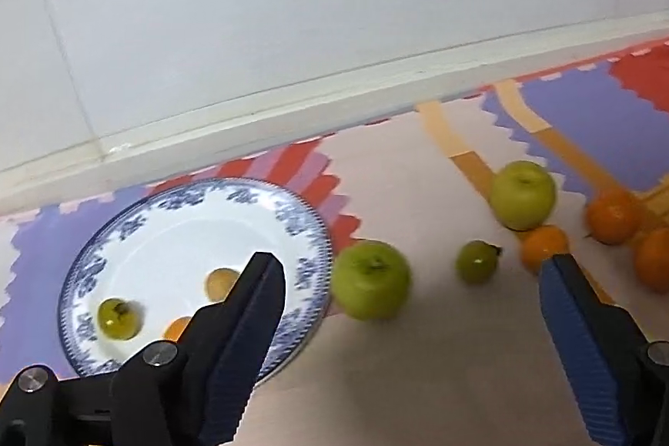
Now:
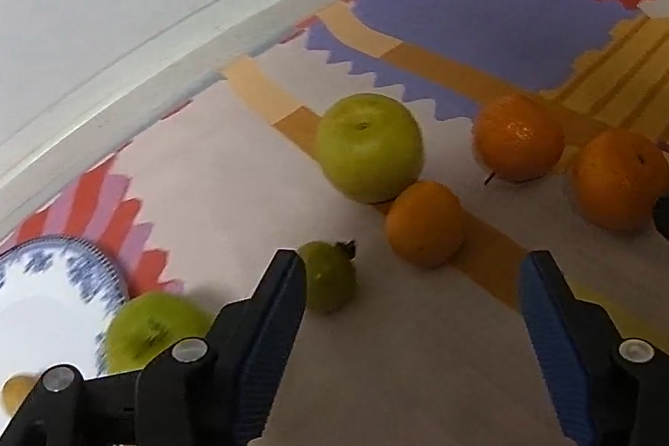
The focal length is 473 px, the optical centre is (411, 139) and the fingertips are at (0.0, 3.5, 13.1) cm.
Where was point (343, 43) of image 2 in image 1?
[508, 114]
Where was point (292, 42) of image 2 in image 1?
[472, 101]
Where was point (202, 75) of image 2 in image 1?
[402, 104]
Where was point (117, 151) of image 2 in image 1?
[323, 136]
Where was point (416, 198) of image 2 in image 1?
[544, 234]
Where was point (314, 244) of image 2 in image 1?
[478, 242]
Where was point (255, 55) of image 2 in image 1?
[443, 102]
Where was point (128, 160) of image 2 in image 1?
[330, 146]
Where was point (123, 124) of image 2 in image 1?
[334, 118]
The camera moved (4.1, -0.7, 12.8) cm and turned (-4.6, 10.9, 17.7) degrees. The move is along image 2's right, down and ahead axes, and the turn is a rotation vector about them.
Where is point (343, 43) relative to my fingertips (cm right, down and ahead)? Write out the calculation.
In image 1: (508, 114)
Lens distortion: small
Corrected for the turn = (508, 114) rotated by (4.6, -10.9, -17.7) degrees = (401, 63)
Shift in x = 401 − 343 = 58 px
Pixels from centre = 401 − 411 = -10 px
Depth = (focal length × move right − pixels from centre × move ahead) ÷ shift = (473 × 4.1 − (-10) × 12.8) ÷ 58 = (1939.3 − (-128)) ÷ 58 = 2067.3 ÷ 58 = 35.6 cm
Right of the camera ≈ -5.2 cm
Down from the camera ≈ -7.4 cm
Offset = (right, down, depth) − fingertips = (-5.2, -7.4, 35.6) − (0.0, 3.5, 13.1) = (-5.2, -10.9, 22.5) cm
Would closing now pinch that exact spot? no
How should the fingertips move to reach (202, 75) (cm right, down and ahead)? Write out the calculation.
In image 1: (402, 104)
Lens distortion: too large to triangulate
Depth by eye ≈ 31.8 cm
Right of the camera ≈ -15.2 cm
Down from the camera ≈ -4.7 cm
Offset = (right, down, depth) − fingertips = (-15.2, -4.7, 31.8) − (0.0, 3.5, 13.1) = (-15.2, -8.2, 18.7) cm
Would closing now pinch that exact spot? no
